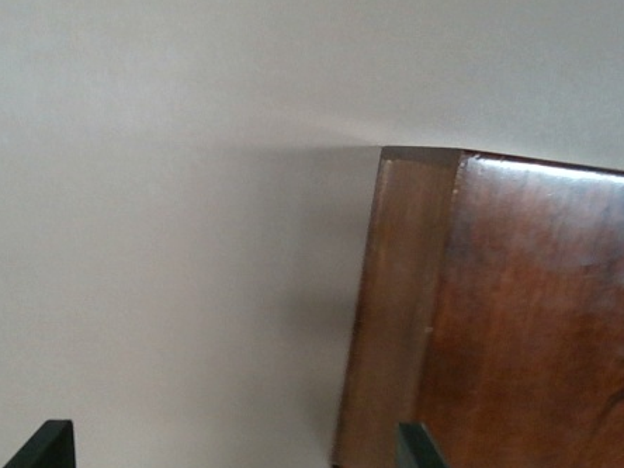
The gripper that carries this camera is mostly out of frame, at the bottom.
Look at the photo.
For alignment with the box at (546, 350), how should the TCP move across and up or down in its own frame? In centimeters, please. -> 18.8 right; 2.2 down
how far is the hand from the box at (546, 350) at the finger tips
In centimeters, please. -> 26.4
